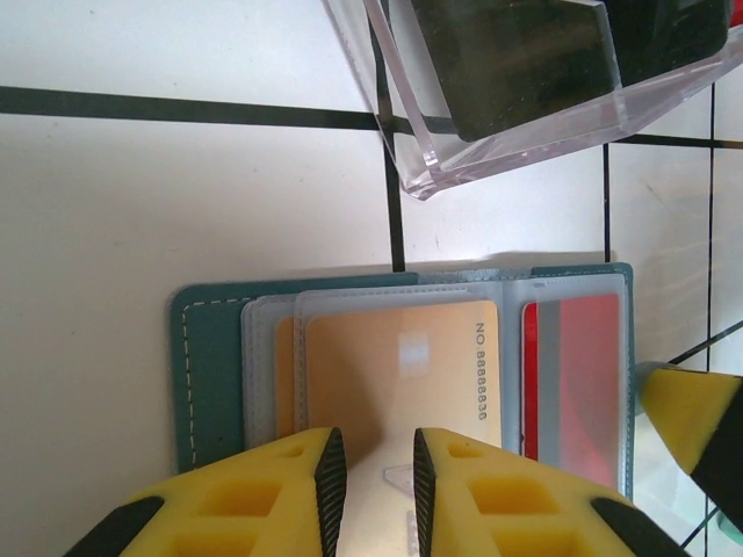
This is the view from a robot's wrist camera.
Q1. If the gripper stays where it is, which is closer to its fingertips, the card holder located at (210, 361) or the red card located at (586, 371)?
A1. the card holder

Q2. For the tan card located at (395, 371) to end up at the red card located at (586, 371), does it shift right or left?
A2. right

